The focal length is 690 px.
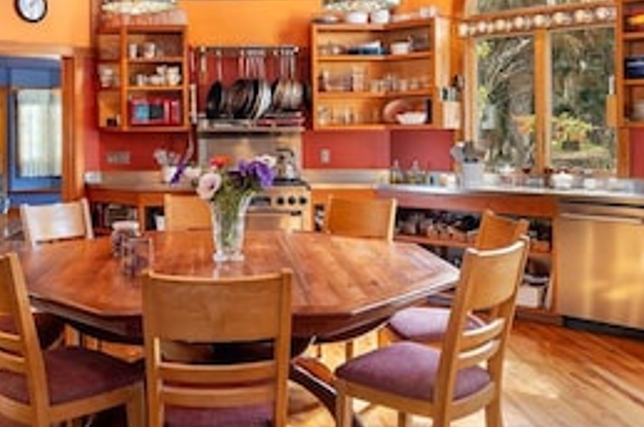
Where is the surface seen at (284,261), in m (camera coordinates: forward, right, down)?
(3.09, -0.19, 0.20)

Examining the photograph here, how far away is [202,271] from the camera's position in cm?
282

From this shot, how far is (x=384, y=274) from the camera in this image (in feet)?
9.40

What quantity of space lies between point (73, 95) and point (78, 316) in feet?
13.0

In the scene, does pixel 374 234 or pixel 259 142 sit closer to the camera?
pixel 374 234

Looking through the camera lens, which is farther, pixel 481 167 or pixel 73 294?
pixel 481 167

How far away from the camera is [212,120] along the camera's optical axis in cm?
591

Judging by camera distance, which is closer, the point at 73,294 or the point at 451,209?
the point at 73,294

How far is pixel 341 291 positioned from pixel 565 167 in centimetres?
376

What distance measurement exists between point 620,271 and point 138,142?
3.93 meters

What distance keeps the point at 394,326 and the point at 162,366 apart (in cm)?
146

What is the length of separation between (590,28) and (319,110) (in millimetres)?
2176

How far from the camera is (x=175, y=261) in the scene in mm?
2992

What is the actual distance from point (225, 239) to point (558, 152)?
3583 mm

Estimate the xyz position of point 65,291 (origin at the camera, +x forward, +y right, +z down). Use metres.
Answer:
(2.43, -0.95, 0.28)

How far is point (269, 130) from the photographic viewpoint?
6046mm

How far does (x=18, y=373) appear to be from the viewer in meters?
2.45

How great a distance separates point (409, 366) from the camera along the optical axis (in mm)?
2747

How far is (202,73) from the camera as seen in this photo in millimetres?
6097

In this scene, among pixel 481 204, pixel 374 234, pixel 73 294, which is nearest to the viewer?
pixel 73 294

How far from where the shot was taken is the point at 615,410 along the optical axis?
3.79m

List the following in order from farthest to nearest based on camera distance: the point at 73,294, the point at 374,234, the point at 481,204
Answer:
1. the point at 481,204
2. the point at 374,234
3. the point at 73,294

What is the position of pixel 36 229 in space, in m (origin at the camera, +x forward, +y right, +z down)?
(3.83, -1.69, 0.09)
